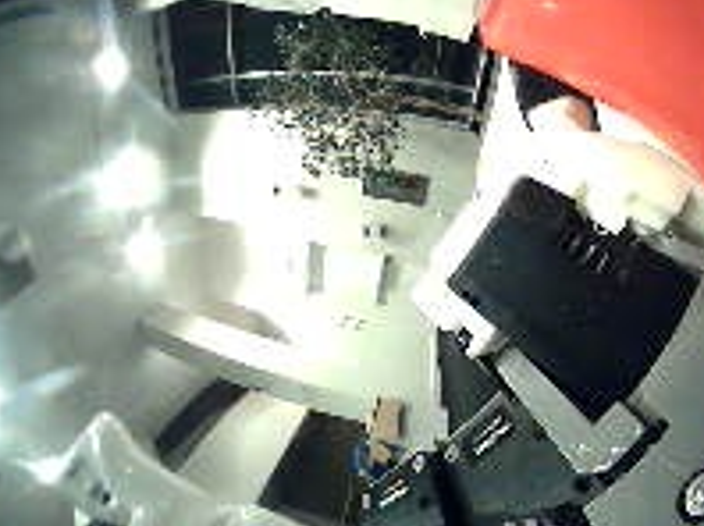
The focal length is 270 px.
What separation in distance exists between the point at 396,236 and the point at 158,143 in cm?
360.7

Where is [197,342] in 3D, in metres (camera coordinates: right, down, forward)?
(-2.030, 1.042, 3.166)

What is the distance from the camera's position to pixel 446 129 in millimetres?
2715

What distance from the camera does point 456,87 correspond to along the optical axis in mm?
2558

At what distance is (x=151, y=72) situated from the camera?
263.7 centimetres

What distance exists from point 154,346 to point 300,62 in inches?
165.81

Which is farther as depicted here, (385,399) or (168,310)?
(168,310)

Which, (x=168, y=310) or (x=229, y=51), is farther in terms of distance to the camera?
(x=168, y=310)

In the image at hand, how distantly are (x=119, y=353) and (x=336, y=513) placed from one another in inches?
149.00

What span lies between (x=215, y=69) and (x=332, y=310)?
3942mm

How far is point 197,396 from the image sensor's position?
4.383 meters

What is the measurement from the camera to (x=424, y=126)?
2.752 metres

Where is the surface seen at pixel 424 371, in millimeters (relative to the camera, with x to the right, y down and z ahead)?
(886, 1322, 3084)

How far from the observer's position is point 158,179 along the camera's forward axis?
10.856ft

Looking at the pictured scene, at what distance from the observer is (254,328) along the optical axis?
176.51 inches

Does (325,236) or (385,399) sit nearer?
(385,399)

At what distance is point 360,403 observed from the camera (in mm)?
2811

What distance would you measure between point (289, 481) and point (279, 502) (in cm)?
37.8

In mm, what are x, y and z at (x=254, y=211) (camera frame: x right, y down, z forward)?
(-1339, -709, 3552)

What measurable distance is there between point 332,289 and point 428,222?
173.0cm

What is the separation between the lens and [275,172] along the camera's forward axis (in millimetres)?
3282
